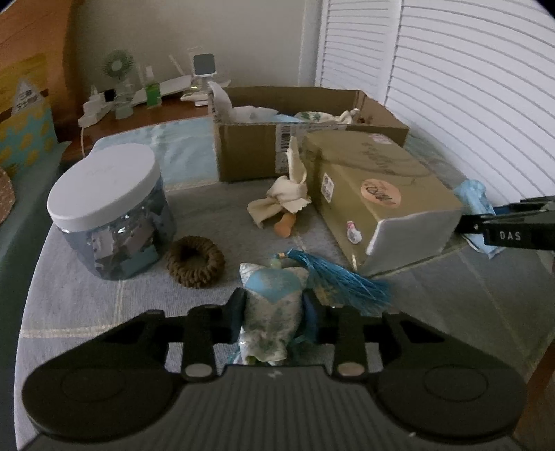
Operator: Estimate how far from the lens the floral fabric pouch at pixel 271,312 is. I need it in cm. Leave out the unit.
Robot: 12.2
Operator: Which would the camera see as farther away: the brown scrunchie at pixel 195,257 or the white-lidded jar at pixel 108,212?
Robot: brown scrunchie
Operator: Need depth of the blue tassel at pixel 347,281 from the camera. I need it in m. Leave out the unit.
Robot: 0.175
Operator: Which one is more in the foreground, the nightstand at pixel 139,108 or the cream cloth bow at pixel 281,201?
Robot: cream cloth bow
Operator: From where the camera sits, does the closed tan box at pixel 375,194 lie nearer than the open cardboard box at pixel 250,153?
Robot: Yep.
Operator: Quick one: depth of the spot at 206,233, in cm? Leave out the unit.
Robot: 21.2
